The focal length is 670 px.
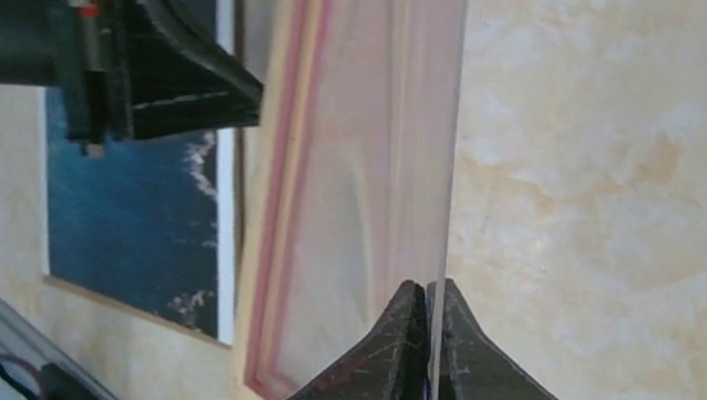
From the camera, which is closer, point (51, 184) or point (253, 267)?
point (253, 267)

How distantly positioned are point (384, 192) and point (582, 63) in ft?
0.406

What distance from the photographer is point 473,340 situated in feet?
0.338

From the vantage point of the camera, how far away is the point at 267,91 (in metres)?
0.385

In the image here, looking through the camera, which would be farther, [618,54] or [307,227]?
[307,227]

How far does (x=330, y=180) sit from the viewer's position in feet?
1.209

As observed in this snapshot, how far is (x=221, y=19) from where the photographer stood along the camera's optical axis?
0.424 meters

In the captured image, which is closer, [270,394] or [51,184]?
[270,394]

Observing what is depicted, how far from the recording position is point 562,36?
0.858 ft

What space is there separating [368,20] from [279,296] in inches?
6.70

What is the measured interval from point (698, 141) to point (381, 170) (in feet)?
0.523

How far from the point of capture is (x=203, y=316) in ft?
1.502

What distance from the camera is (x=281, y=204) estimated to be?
1.296 feet

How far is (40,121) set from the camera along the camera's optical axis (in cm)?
64.2

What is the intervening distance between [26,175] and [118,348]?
217 millimetres

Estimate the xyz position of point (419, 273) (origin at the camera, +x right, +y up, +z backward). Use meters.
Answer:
(0.033, -0.036, -0.326)

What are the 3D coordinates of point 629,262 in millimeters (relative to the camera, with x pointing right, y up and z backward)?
(108, -25, -247)

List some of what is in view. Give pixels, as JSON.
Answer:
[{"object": "clear sheet", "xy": [410, 59]}]
